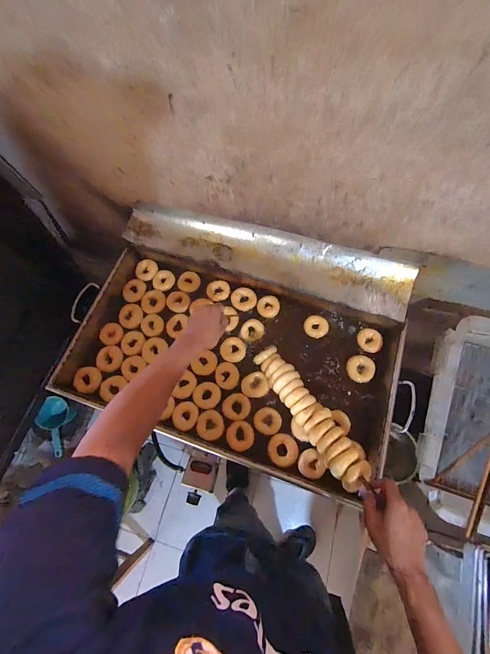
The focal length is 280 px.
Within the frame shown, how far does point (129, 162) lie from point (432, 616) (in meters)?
1.02

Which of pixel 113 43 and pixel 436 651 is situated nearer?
pixel 436 651

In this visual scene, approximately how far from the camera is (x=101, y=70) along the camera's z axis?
51.3 centimetres

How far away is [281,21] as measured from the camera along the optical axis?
386mm

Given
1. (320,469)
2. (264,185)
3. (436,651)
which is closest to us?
(436,651)

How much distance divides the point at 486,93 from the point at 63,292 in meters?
1.21

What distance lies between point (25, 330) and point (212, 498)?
3.662ft

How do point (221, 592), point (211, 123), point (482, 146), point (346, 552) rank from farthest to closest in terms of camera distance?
point (346, 552)
point (211, 123)
point (482, 146)
point (221, 592)

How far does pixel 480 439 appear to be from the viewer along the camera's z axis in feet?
2.46

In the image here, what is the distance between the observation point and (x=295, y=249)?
80.1 cm

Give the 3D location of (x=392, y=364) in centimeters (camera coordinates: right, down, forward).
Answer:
(38.5, 9.6, 73.8)

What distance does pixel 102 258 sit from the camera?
1.17 m

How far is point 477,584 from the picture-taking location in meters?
0.62

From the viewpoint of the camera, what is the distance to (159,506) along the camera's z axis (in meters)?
1.40

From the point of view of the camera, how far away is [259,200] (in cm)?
69.4

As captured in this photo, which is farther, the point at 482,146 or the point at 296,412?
the point at 296,412

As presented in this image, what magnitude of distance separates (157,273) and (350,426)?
28.58 inches

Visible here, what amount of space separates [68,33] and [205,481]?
40.47 inches

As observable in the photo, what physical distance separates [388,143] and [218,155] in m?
0.33

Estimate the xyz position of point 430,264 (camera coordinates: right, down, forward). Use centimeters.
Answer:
(48.2, -16.3, 73.8)

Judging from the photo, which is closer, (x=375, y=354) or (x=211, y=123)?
(x=211, y=123)

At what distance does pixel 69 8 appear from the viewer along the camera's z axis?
44.0 centimetres

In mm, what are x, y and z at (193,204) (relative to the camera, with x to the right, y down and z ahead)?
(-140, -334, 774)
